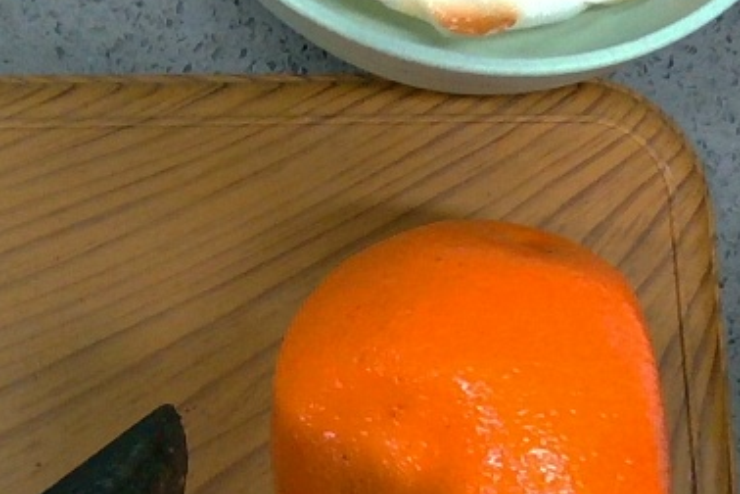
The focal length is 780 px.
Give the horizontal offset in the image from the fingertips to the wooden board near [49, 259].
left by 8.8 cm
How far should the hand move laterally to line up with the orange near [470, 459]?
left by 0.6 cm
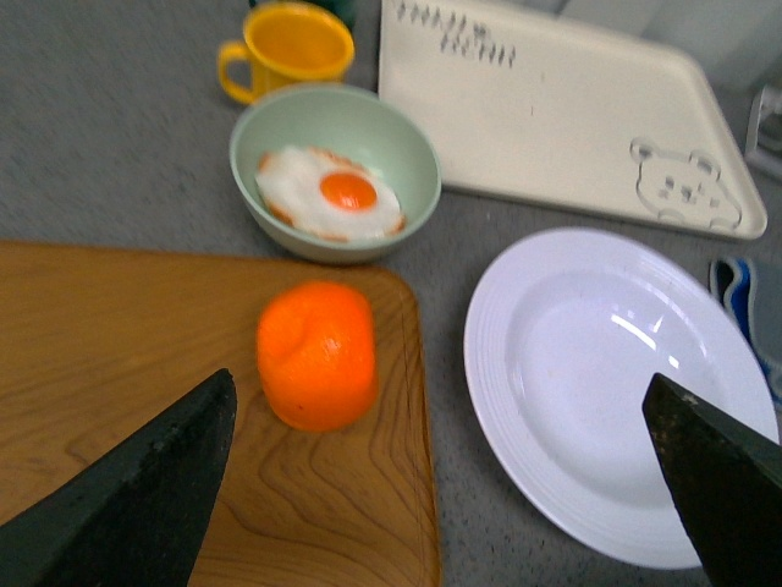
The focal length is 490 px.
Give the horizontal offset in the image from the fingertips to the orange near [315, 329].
left by 4.4 cm
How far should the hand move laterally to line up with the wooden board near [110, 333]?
left by 16.3 cm
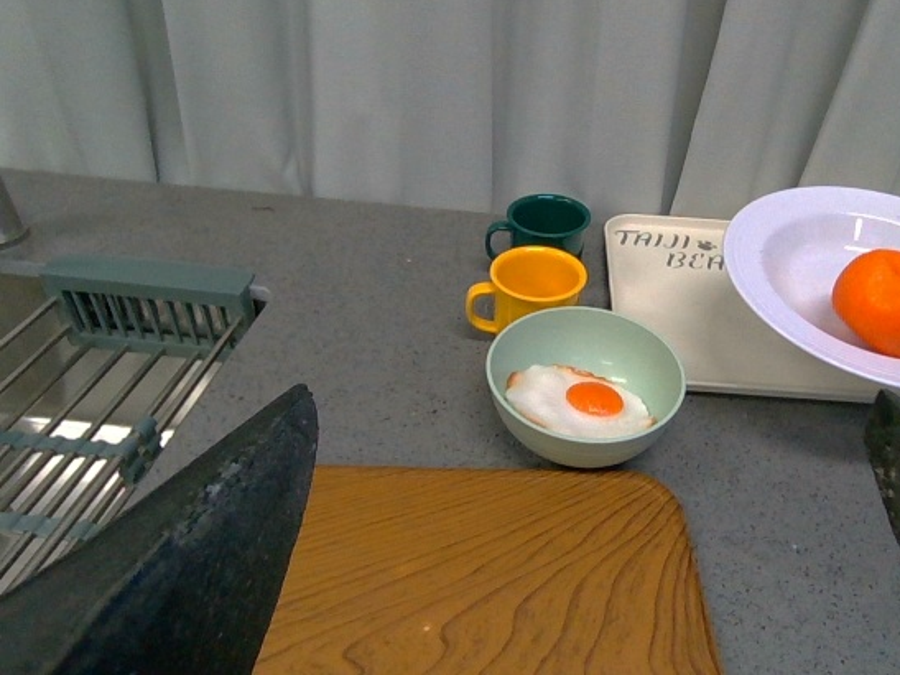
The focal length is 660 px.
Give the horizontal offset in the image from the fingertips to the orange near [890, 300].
right by 23.8 cm
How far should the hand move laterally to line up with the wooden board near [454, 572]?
left by 4.9 cm
